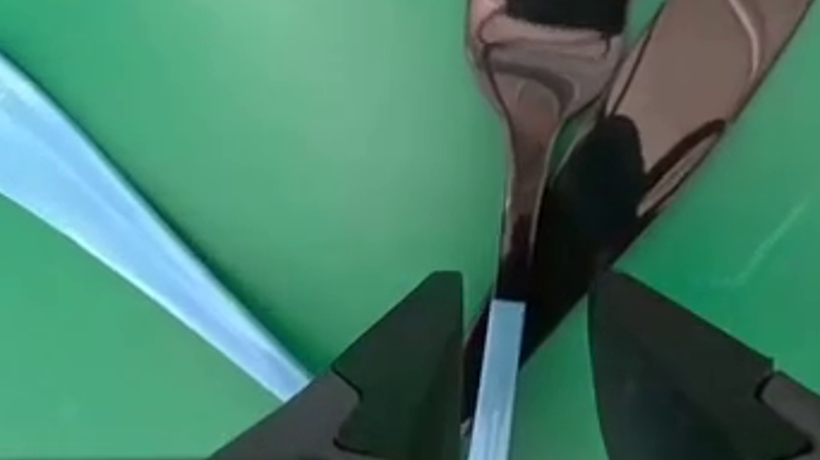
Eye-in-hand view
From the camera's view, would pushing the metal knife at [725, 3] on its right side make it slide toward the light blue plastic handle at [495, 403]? Yes
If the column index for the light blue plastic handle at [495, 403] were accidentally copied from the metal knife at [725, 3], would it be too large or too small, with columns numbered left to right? Too large
